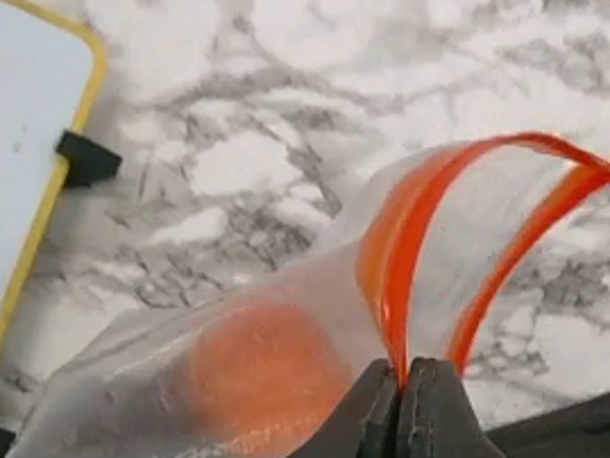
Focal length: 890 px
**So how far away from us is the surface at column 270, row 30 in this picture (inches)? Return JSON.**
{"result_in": 20.7}

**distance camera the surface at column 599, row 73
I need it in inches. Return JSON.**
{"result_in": 19.3}

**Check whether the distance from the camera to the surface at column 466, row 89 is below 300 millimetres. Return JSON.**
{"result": false}

